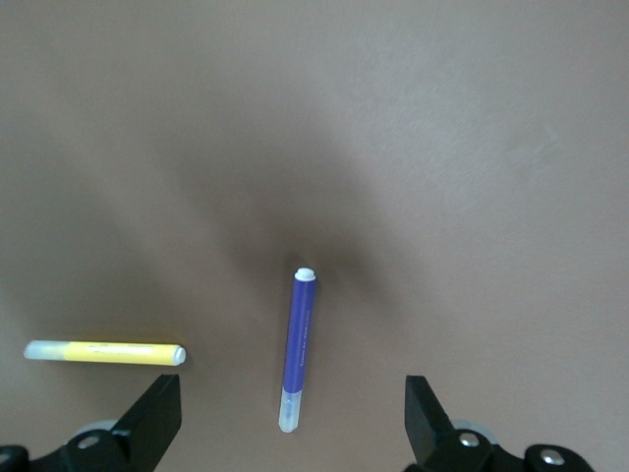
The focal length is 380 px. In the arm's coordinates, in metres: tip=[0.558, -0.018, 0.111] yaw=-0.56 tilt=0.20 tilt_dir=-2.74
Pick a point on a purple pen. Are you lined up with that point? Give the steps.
Purple pen: pixel (305, 282)
Going straight down, the gripper lands at: (322, 284)
Error right in the picture ≈ -0.012 m
Error up in the picture ≈ 0.004 m
Picture right, in the arm's axes = (cos(yaw), sin(yaw)) = (cos(-0.56), sin(-0.56)) = (0.847, -0.531)
Picture up, in the arm's axes = (-sin(yaw), cos(yaw)) = (0.531, 0.847)
Move = error right · picture right + error up · picture up = -0.012 · (0.847, -0.531) + 0.004 · (0.531, 0.847) = (-0.008, 0.010) m
New position = tip + move = (0.558, -0.018) + (-0.008, 0.010) = (0.550, -0.008) m
Length of the move = √((-0.008)² + 0.010²) = 0.013 m
Lined up (within 0.02 m)? 0.013 < 0.02, so yes
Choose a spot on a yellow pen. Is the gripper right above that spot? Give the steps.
Yellow pen: pixel (84, 351)
Going straight down, the gripper lands at: (322, 284)
Error right in the picture ≈ -0.194 m
Error up in the picture ≈ -0.058 m
Picture right, in the arm's axes = (cos(yaw), sin(yaw)) = (cos(-0.56), sin(-0.56)) = (0.847, -0.531)
Picture up, in the arm's axes = (-sin(yaw), cos(yaw)) = (0.531, 0.847)
Move = error right · picture right + error up · picture up = -0.194 · (0.847, -0.531) + (-0.058) · (0.531, 0.847) = (-0.195, 0.054) m
New position = tip + move = (0.558, -0.018) + (-0.195, 0.054) = (0.363, 0.036) m
Length of the move = √((-0.195)² + 0.054²) = 0.202 m
Lined up (within 0.02 m)? 0.202 ≥ 0.02, so no
